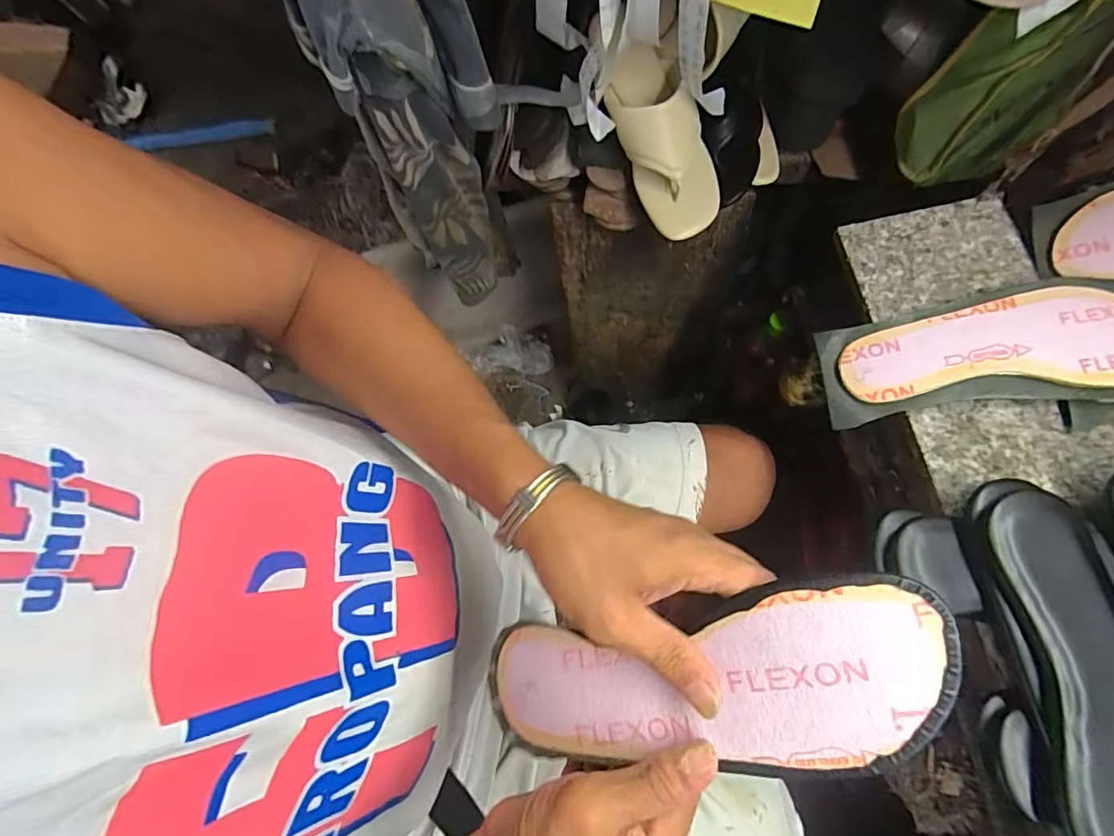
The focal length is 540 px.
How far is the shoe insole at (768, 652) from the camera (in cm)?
28.7
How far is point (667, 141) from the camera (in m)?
0.524
